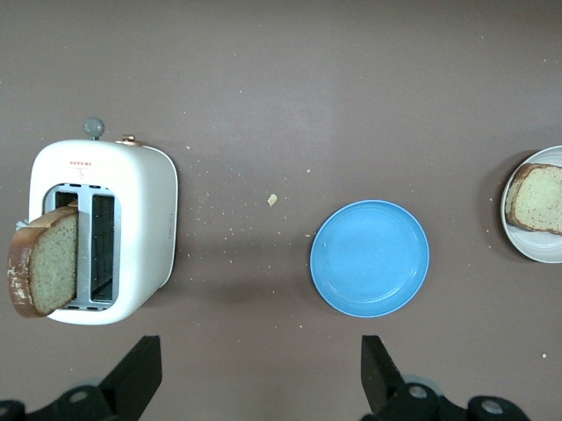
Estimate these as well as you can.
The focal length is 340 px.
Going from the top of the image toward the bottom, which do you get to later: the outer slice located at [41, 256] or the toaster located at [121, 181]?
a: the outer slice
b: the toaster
a: the outer slice

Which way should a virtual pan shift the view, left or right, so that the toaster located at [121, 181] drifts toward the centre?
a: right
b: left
b: left

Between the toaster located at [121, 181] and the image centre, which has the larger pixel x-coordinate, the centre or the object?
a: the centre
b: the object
a: the centre

